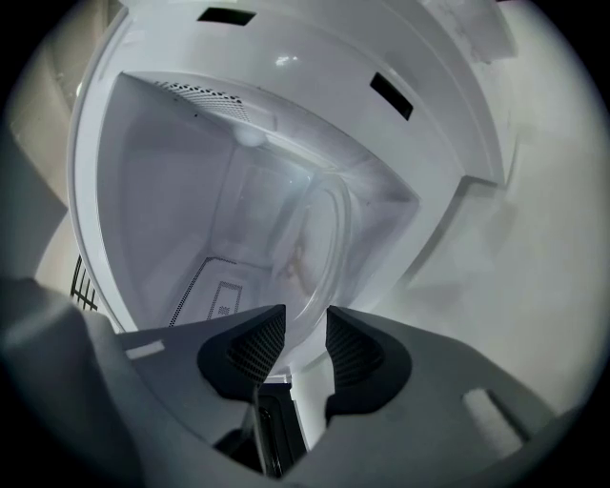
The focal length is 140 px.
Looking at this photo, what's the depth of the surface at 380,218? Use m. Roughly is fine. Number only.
0.10

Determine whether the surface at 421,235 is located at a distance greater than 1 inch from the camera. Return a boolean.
True

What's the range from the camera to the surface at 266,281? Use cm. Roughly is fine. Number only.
36

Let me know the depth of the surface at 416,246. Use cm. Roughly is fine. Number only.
8

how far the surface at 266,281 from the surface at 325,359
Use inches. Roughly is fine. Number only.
10

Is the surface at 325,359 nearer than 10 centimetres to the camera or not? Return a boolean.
False

